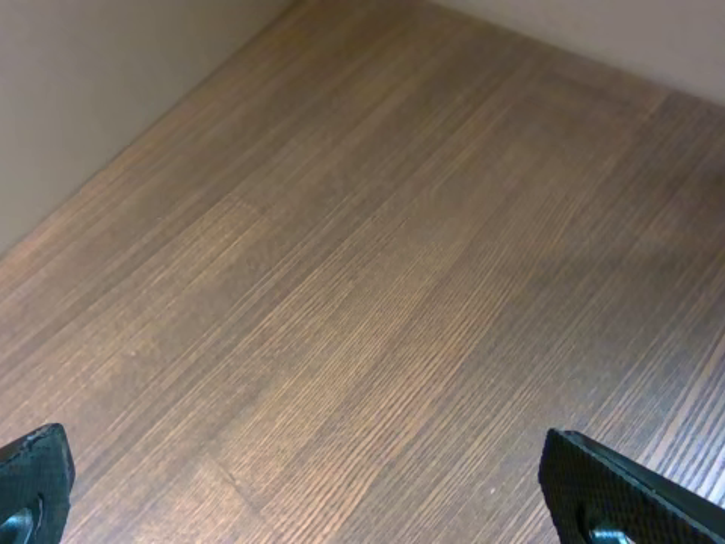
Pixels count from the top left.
point (308, 437) further than 55 cm from cam
Answer yes or no. no
point (237, 448) further than 80 cm from cam
Answer yes or no. no
point (236, 426) further than 40 cm from cam
Answer yes or no. no
